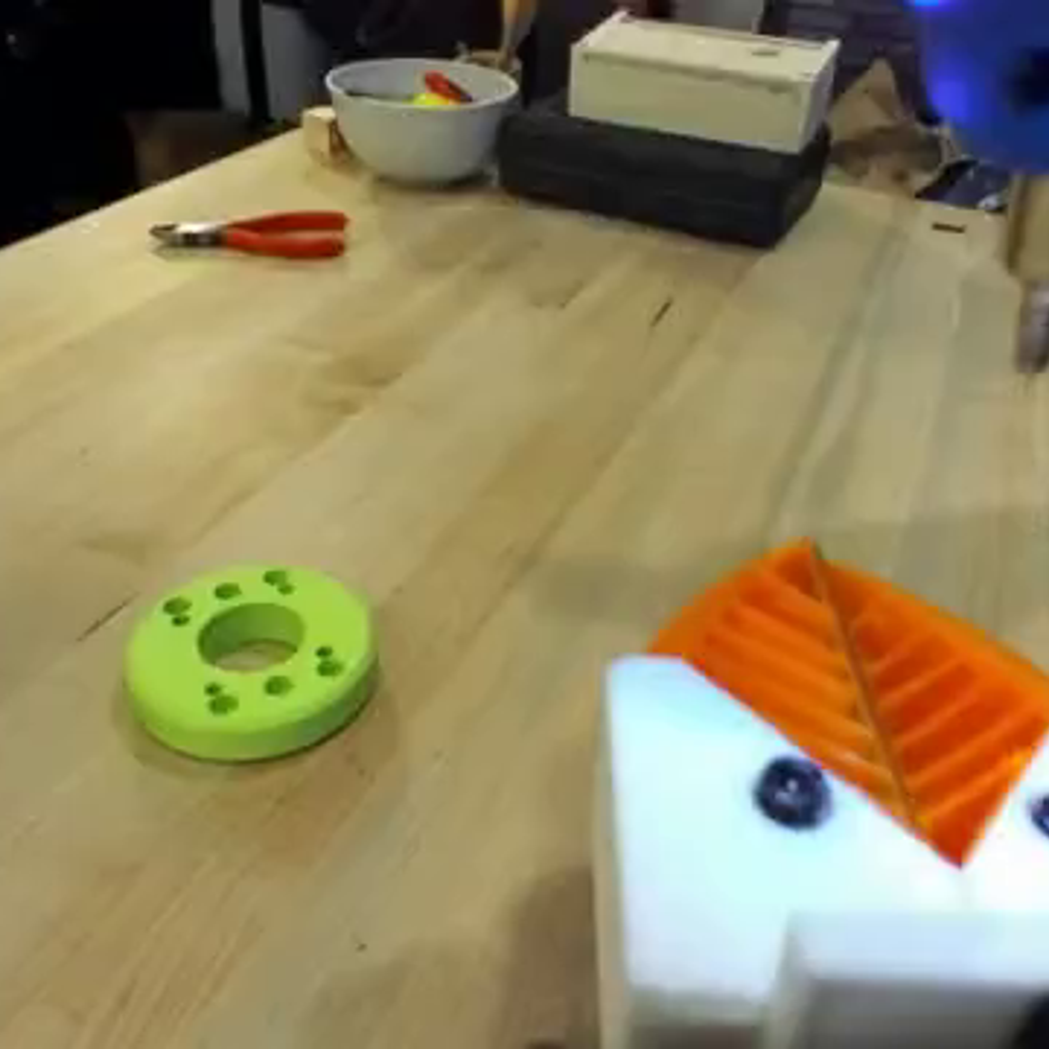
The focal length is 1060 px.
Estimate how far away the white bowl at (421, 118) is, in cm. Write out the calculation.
True size ~ 12.4 cm
Edges: (339, 122), (499, 122)
Apparent size = 499 - 339 = 160 px
Depth = focal length * true size / apparent size = 1060 * 12.4 / 160 = 82.2 cm
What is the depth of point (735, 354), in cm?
64.9
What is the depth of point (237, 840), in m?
0.339
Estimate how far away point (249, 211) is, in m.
0.794
